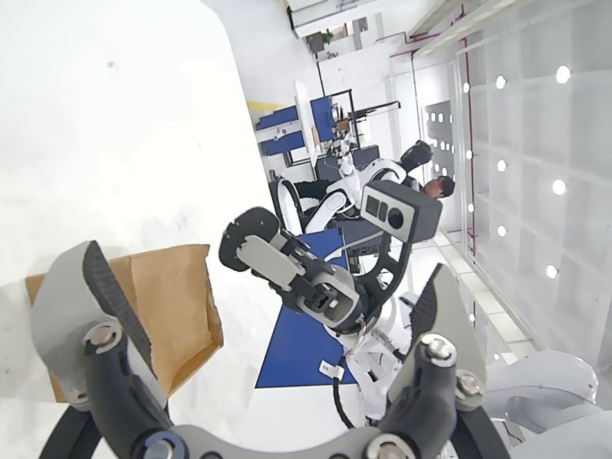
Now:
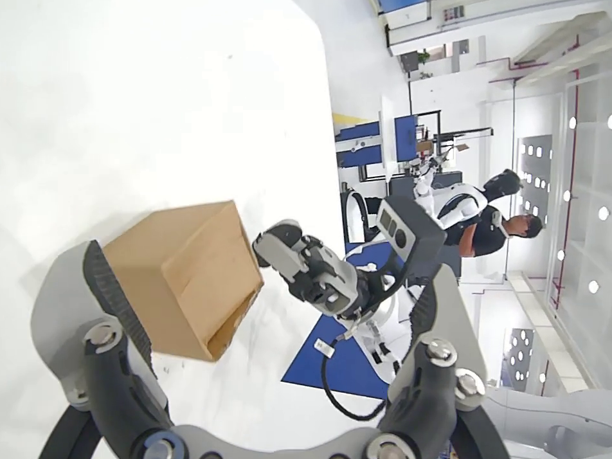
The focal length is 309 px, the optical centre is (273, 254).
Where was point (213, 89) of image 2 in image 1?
[98, 113]
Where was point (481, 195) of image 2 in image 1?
[399, 168]
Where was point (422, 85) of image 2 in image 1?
[329, 65]
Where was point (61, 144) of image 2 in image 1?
out of view
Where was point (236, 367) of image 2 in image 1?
hidden
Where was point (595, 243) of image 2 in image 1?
[498, 192]
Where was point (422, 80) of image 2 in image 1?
[329, 59]
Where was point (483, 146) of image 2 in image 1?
[393, 119]
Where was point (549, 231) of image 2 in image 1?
[458, 188]
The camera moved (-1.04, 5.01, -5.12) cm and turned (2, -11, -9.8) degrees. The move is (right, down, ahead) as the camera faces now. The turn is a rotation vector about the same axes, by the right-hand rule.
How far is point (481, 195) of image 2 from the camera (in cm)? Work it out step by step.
Match in image 1: (399, 168)
Lens distortion: small
Corrected for the turn = (399, 168) rotated by (-2, 11, 9.8) degrees = (487, 201)
Parallax in x = 487 - 481 = 6 px, too small to triangulate
Depth by eye ≈ 222.4 cm
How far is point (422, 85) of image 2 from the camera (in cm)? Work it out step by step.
Match in image 1: (329, 65)
Lens distortion: small
Corrected for the turn = (329, 65) rotated by (-2, 11, 9.8) degrees = (424, 86)
Parallax in x = 424 - 422 = 2 px, too small to triangulate
Depth by eye ≈ 572.8 cm
